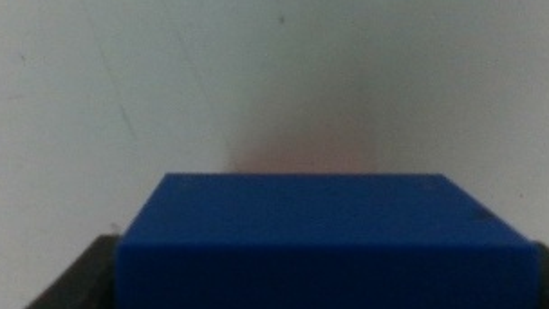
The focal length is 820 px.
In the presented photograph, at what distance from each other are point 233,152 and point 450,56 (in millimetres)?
75

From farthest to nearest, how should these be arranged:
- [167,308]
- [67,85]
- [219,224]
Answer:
1. [67,85]
2. [219,224]
3. [167,308]

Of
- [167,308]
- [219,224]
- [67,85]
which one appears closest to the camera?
[167,308]

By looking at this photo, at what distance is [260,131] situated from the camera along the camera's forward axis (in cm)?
25.4

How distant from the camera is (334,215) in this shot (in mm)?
154

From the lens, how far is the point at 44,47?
0.249m

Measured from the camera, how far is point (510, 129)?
25.6cm

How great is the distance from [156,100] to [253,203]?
86mm

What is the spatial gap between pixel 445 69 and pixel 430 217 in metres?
0.121

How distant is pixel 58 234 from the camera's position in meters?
0.249

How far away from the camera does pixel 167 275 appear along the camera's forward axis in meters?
0.115

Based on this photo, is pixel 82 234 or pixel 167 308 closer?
pixel 167 308

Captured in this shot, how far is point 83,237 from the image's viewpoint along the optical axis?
0.819ft

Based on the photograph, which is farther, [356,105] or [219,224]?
[356,105]

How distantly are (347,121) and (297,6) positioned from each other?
0.040 metres

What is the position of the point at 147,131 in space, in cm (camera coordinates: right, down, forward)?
(-3.9, -0.7, 25.1)

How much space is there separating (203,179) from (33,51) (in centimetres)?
7.0

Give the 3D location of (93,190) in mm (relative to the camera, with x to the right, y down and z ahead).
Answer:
(-55, 11, 250)

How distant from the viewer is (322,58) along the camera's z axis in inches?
10.13

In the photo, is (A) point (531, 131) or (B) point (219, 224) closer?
(B) point (219, 224)

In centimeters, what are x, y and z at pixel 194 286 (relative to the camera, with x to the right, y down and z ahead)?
(-1.1, 1.8, 11.5)

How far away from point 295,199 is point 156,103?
0.083m

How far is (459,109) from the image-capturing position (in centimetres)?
25.7
